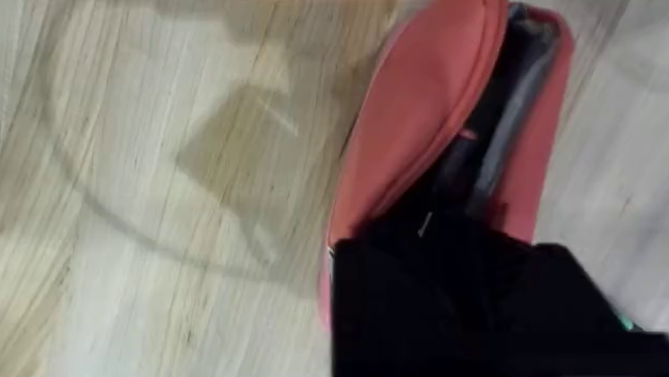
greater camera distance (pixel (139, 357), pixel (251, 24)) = pixel (139, 357)
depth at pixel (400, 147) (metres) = 0.196
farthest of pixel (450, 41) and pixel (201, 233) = pixel (201, 233)
